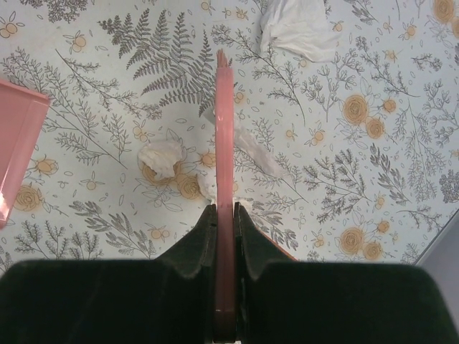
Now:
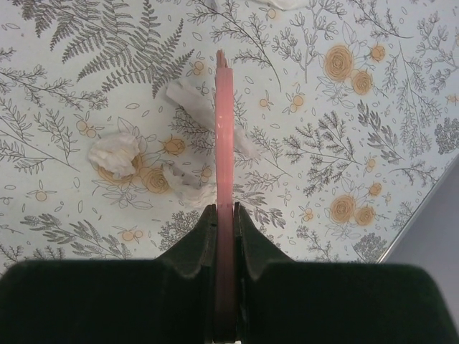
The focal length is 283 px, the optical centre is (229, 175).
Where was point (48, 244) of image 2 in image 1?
[87, 229]
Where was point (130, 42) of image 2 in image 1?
[188, 70]
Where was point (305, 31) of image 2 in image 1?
[329, 80]
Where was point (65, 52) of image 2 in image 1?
[137, 72]
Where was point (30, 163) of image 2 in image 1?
[89, 155]
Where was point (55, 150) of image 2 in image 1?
[112, 147]
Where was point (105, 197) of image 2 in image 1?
[144, 195]
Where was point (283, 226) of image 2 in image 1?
[295, 248]
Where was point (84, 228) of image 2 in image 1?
[120, 220]
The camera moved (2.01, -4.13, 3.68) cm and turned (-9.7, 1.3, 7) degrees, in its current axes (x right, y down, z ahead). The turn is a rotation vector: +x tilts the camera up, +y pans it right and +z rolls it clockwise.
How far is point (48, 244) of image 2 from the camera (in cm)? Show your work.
Match in image 1: (87, 229)
Lens distortion: small
Corrected for the turn = (87, 229) rotated by (9.7, -1.3, -7) degrees = (87, 198)
Parallax in y = 198 − 244 = -46 px
Pixels from centre = 198 − 175 = 23 px
Depth = (focal length × move down − pixels from centre × move ahead) / parallax = (283 × (-4.13) − 23 × 3.68) / (-46) = (-1168.79 − 84.64) / (-46) = -1253.43 / (-46) = 27.2 cm
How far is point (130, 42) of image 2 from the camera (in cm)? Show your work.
Match in image 1: (188, 70)
Lens distortion: small
Corrected for the turn = (188, 70) rotated by (9.7, -1.3, -7) degrees = (161, 18)
Parallax in x = 161 − 130 = 31 px
Pixels from centre = 161 − 229 = -68 px
Depth = (focal length × move right − pixels from centre × move ahead) / parallax = (283 × 2.01 − (-68) × 3.68) / 31 = (568.83 − (-250.24)) / 31 = 819.07 / 31 = 26.4 cm
